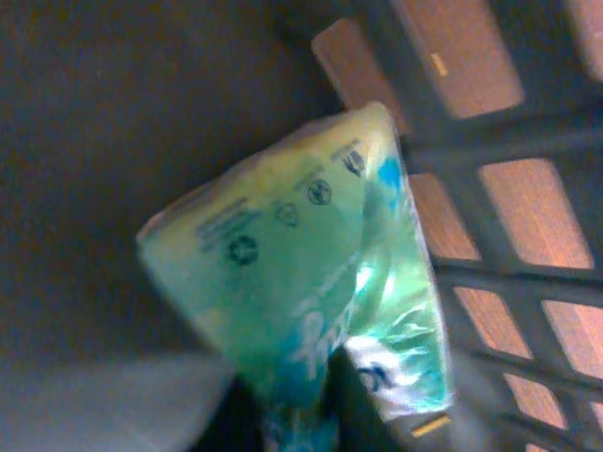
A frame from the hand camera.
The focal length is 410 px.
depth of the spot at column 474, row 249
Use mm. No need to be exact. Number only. 97
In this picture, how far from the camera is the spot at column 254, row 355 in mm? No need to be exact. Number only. 73
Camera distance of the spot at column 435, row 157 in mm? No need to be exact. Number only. 88
